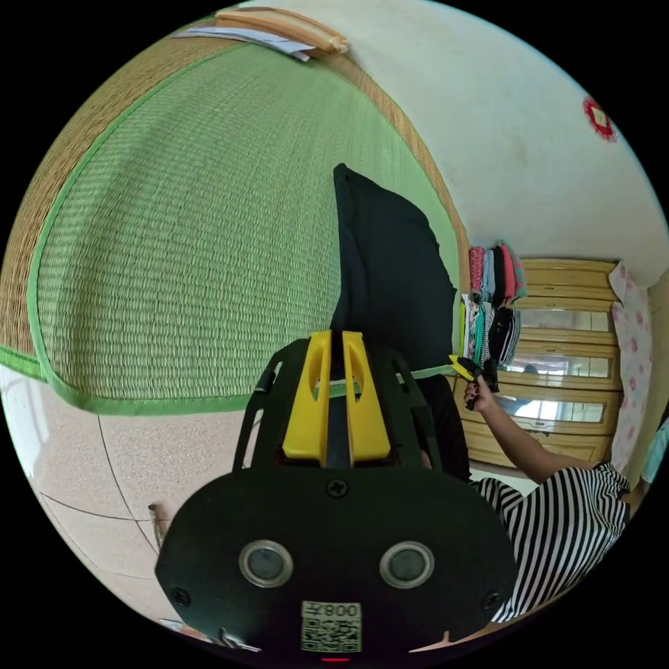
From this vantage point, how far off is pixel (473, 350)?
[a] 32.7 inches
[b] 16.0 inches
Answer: a
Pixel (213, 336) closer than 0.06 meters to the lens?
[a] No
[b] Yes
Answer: a
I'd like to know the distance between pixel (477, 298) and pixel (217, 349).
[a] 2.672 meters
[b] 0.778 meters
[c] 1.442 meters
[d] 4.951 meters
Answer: c
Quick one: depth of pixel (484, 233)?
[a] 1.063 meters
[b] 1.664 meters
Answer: a
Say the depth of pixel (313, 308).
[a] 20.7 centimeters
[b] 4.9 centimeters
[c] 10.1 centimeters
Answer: a
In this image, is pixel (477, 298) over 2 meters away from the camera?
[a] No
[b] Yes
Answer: a
